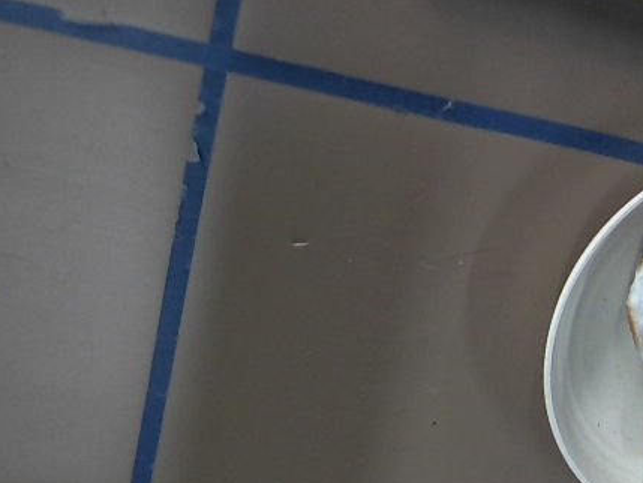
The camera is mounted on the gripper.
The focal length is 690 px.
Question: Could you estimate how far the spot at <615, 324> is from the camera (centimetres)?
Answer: 32.4 cm.

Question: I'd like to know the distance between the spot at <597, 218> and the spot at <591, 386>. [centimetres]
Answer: 8.4 cm.

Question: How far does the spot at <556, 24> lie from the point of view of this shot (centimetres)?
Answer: 29.2 cm.

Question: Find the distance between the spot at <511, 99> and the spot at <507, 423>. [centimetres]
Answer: 16.1 cm.

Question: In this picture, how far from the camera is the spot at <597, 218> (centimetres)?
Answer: 31.5 cm.

